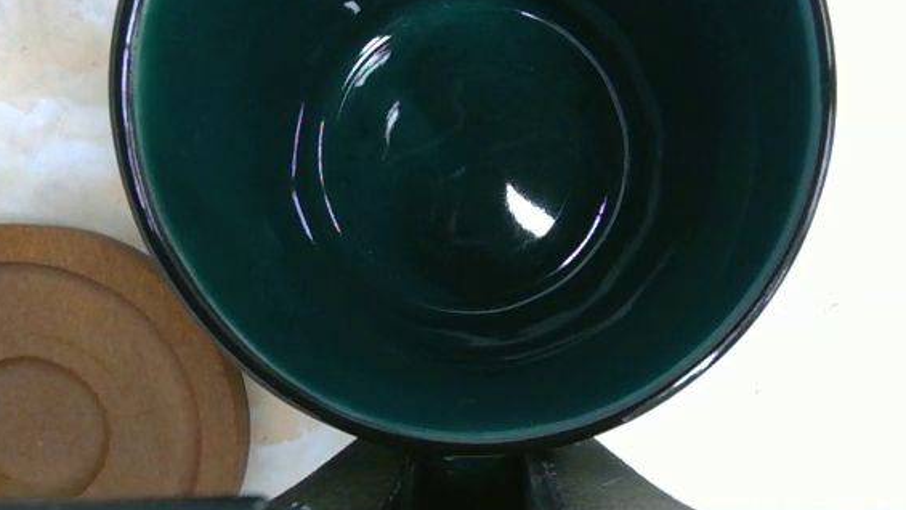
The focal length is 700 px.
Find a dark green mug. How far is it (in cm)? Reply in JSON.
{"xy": [473, 111], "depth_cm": 13.9}
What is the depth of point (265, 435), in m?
0.191
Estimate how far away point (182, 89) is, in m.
0.095
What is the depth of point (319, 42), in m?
0.124
